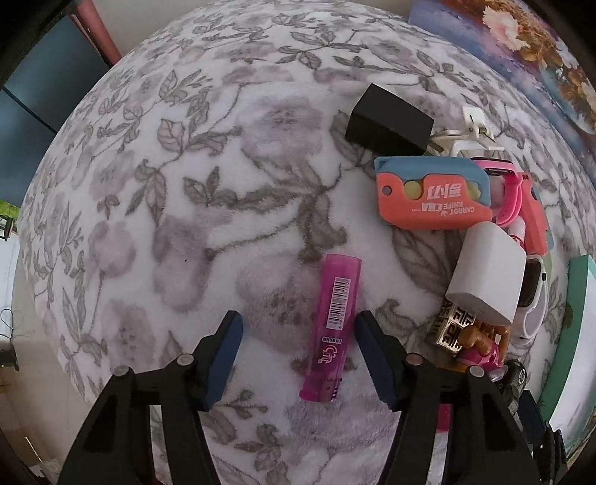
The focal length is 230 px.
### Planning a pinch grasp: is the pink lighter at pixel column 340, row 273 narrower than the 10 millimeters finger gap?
No

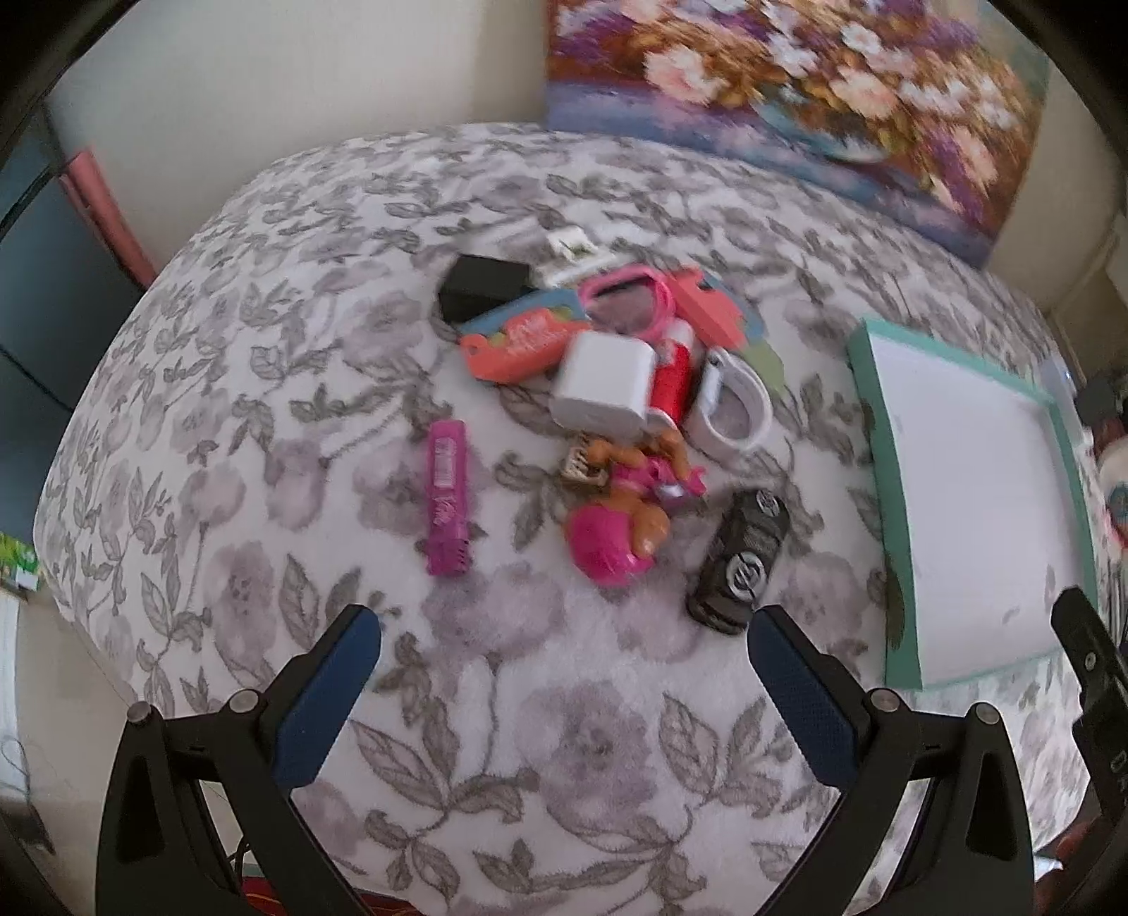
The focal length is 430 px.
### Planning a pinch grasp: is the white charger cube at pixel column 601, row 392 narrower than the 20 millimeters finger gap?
No

